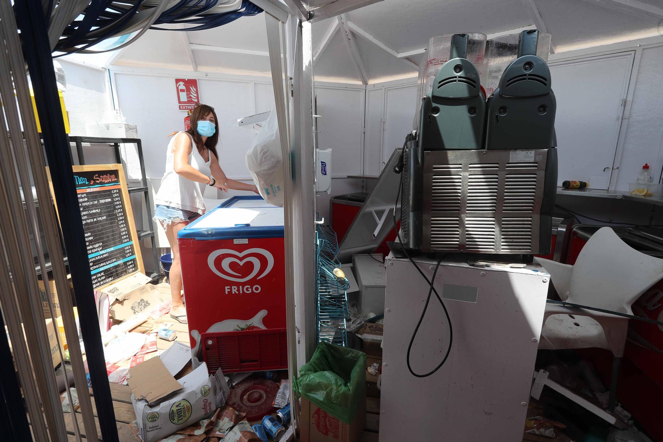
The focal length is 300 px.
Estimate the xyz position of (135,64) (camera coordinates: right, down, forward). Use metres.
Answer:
(-1.97, -1.57, 3.00)

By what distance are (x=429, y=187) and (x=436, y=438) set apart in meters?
1.06

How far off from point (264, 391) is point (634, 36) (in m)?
3.83

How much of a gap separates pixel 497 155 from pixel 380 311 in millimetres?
1608

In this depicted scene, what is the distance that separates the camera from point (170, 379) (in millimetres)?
1565

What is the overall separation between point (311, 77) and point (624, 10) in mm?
2580

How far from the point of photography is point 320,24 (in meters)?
2.97

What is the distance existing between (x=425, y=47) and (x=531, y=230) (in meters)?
2.64

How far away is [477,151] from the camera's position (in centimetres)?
102

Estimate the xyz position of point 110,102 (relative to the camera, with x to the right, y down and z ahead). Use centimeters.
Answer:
(-221, -119, 300)

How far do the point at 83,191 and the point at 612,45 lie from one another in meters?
4.47

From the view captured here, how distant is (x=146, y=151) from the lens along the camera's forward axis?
312 centimetres

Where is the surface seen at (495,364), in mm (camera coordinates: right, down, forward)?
(629, 551, 1146)

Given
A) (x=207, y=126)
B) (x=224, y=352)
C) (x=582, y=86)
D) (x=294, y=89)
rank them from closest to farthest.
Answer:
(x=294, y=89)
(x=224, y=352)
(x=207, y=126)
(x=582, y=86)

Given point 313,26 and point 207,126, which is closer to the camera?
point 207,126

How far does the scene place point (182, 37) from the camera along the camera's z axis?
291 centimetres

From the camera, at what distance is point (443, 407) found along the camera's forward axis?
1225mm

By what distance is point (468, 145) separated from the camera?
1023 millimetres

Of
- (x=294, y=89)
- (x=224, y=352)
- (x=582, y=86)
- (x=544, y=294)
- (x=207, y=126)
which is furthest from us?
(x=582, y=86)

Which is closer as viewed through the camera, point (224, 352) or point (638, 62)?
point (224, 352)

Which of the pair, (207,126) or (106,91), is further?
(106,91)

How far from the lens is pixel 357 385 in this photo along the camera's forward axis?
131cm

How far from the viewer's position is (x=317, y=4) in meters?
1.25
